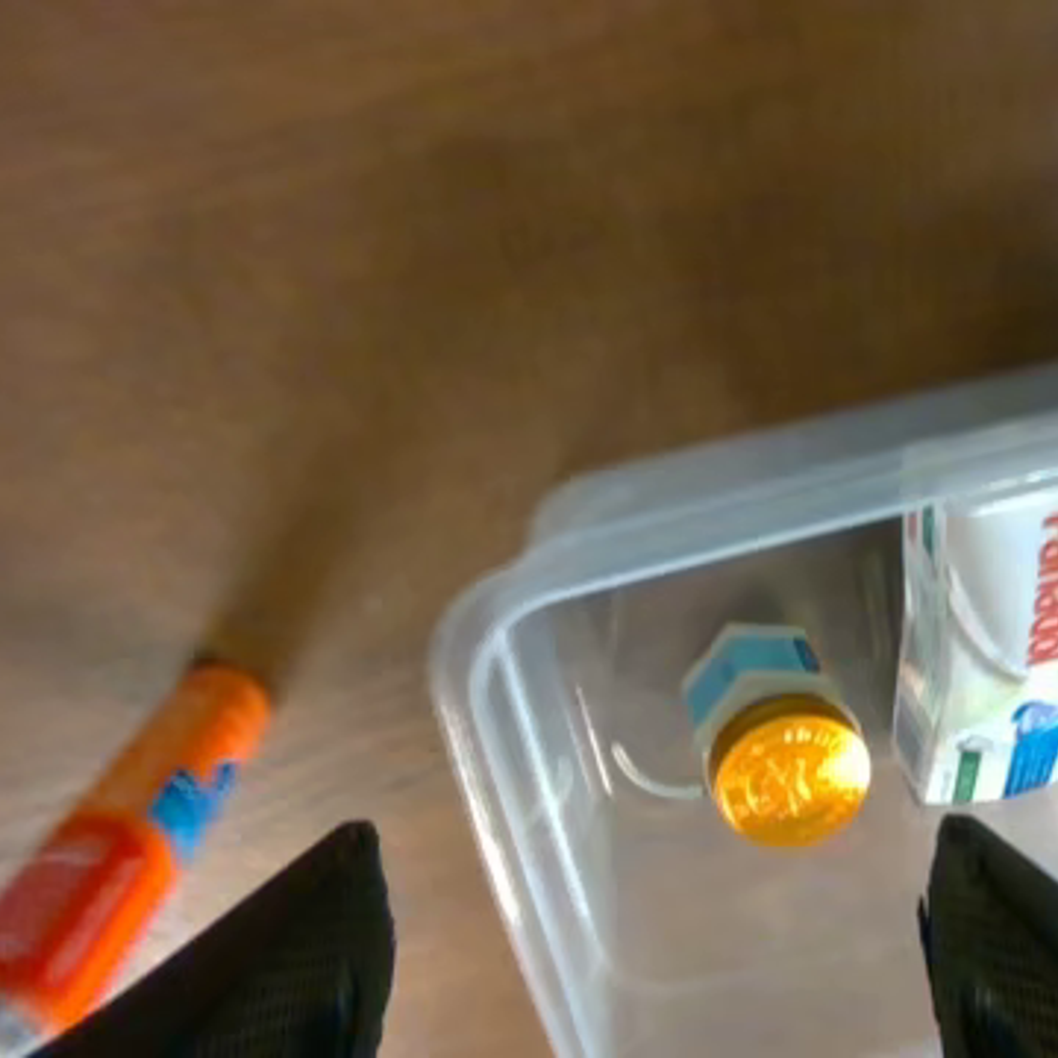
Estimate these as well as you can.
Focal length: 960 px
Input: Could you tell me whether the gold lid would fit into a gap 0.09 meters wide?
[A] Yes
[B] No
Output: A
